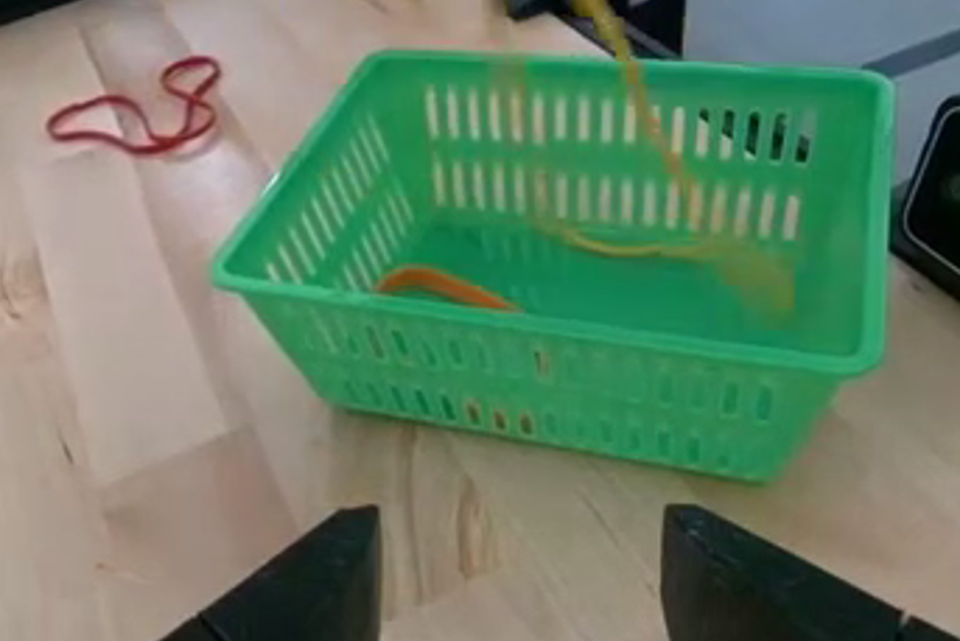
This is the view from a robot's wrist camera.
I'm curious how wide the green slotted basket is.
About 15.3 cm.
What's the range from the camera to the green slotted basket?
About 20.1 cm.
